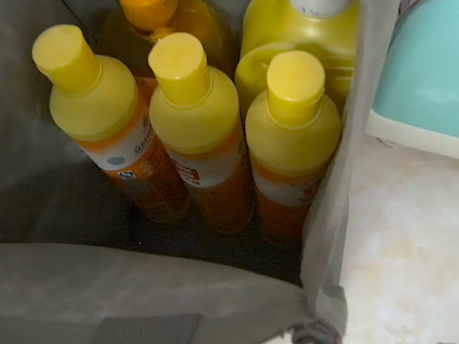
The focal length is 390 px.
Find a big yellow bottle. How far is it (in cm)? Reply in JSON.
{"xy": [98, 106], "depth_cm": 23.4}
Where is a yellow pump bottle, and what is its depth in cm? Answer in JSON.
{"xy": [160, 10], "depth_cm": 24.9}
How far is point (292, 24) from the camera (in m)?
0.231
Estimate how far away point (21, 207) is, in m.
0.263
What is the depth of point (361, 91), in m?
0.158
